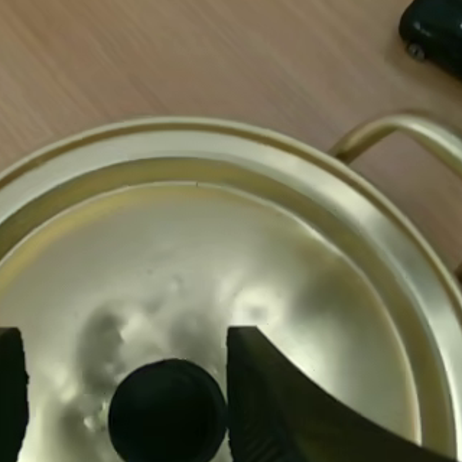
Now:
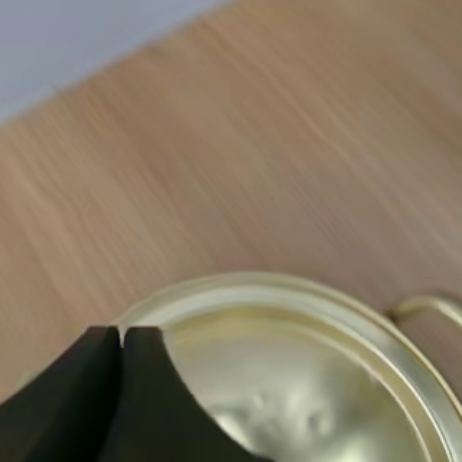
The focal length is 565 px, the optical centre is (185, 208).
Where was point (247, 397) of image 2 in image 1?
[159, 284]
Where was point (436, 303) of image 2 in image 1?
[404, 124]
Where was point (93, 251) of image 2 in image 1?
out of view
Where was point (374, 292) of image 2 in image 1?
[315, 147]
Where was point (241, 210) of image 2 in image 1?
[144, 62]
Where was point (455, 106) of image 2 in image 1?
out of view
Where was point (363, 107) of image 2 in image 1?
out of view
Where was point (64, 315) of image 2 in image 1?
out of view
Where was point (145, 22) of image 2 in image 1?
out of view
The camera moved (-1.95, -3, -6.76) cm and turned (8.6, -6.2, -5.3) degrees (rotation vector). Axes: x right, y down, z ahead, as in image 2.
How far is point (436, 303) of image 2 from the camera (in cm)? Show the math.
In image 1: (404, 124)
Lens distortion: small
Corrected for the turn = (404, 124) rotated by (-8.6, 6.2, 5.3) degrees = (479, 232)
Shift in y = 232 − 303 = -71 px
Pixels from centre = 232 − 208 = 24 px
Depth = (focal length × move down − pixels from centre × move ahead) / shift = (565 × (-3) − 24 × (-6.76)) / (-71) = (-1695 − (-162.24)) / (-71) = -1532.76 / (-71) = 21.6 cm
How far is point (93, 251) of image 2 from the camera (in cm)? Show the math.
In image 1: out of view, so can't triangulate
Depth ≈ 34.1 cm
